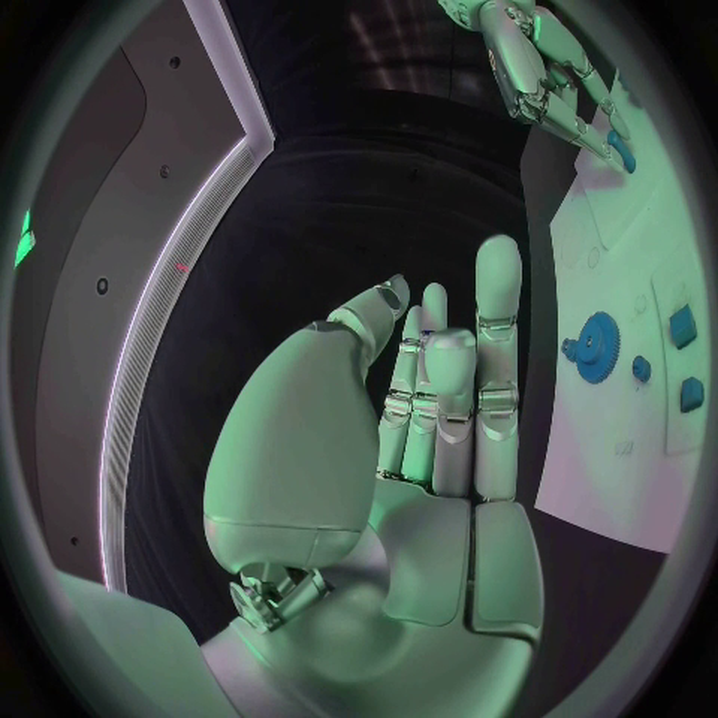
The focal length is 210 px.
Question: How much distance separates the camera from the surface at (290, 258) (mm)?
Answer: 770 mm

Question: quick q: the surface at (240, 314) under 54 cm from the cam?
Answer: no

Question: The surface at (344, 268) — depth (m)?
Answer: 0.696 m

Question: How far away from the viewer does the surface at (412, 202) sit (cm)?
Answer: 71.8 cm

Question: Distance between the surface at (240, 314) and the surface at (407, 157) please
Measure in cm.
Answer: 98.4 cm

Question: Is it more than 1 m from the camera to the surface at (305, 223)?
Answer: no

